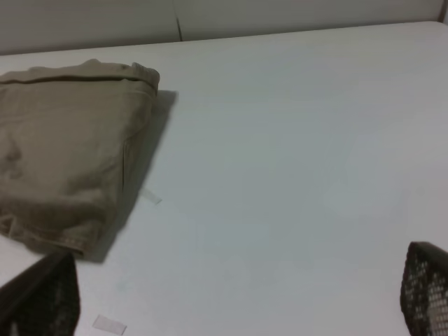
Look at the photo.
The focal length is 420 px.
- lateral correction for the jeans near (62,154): left
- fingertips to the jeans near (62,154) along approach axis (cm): 33.8
